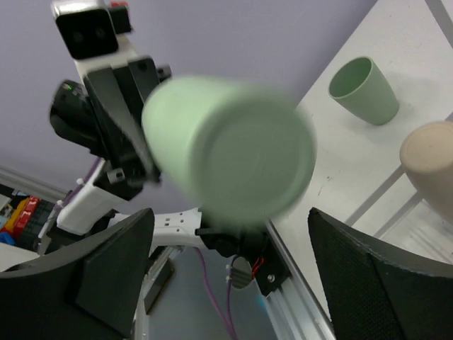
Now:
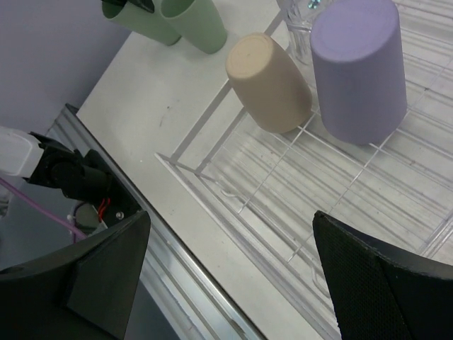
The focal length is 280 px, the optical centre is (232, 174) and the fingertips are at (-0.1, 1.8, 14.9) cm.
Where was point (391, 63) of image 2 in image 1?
out of view
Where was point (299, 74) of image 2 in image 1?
out of view
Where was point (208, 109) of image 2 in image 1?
[375, 194]
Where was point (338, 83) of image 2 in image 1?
out of view
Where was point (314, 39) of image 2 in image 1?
out of view
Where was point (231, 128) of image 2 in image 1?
[402, 212]
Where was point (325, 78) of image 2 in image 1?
out of view
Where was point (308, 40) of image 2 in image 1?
out of view
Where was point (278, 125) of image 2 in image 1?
out of view
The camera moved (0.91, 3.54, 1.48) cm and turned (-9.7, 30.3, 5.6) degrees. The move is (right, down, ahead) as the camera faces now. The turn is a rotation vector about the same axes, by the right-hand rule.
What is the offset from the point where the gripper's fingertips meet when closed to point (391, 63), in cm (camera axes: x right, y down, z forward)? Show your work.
Match in image 1: out of view, so can't triangulate
Depth: about 20.5 cm
Right of the camera: about 11.9 cm
Down from the camera: about -8.3 cm
Offset = (right, down, depth) - fingertips = (11.9, -8.3, 20.5) - (-0.1, 1.8, 14.9) = (12.0, -10.1, 5.6) cm
Is that point where the fingertips would close? no
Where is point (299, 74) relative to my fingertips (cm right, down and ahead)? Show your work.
Match in image 1: out of view, so can't triangulate
Depth: about 29.7 cm
Right of the camera = (x - centre x) * depth / focal length = (299 - 232) * 29.7 / 280 = 7.1 cm
Down from the camera = (y - centre y) * depth / focal length = (74 - 174) * 29.7 / 280 = -10.6 cm
Offset = (right, down, depth) - fingertips = (7.1, -10.6, 29.7) - (-0.1, 1.8, 14.9) = (7.2, -12.4, 14.8) cm
Is that point where the fingertips would close? no
